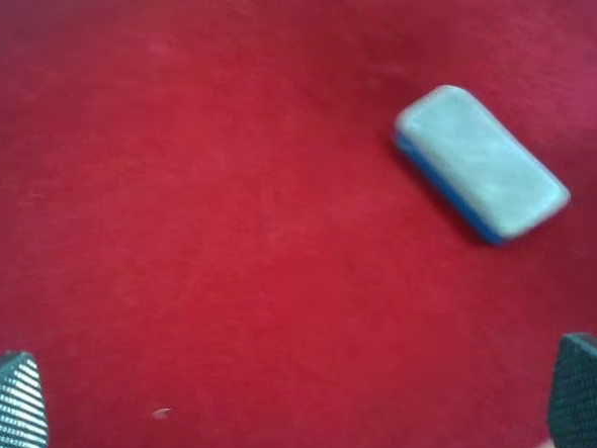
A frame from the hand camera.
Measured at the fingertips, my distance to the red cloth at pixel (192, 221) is 11.7 inches.
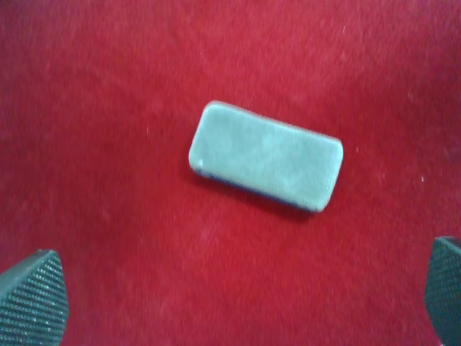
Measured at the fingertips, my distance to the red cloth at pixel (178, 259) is 9.0 inches.
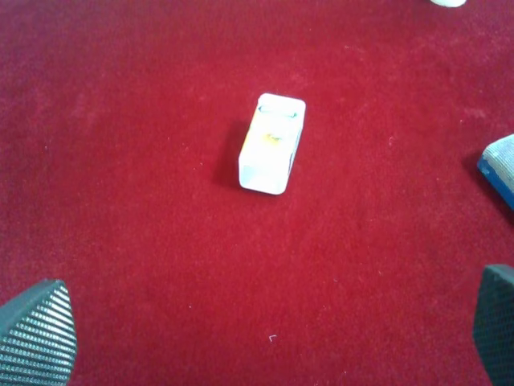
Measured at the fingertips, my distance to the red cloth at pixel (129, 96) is 16.2 inches.
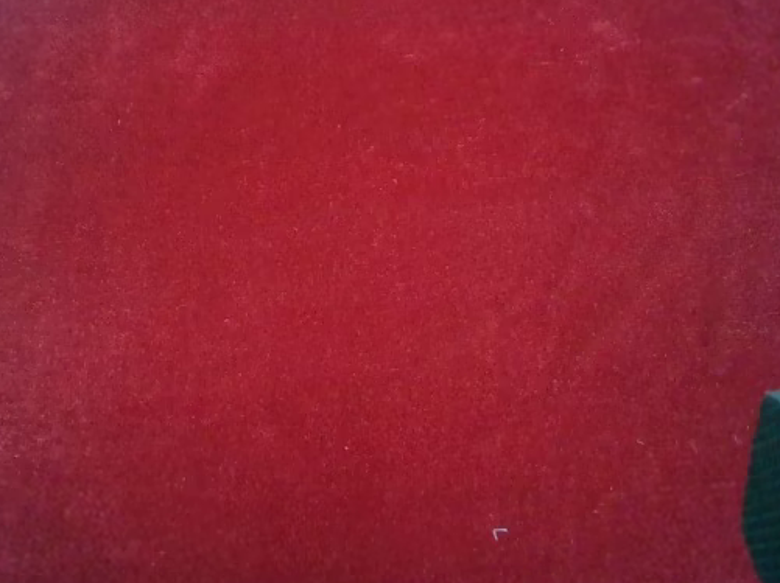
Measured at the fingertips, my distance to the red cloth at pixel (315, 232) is 12.5 inches.
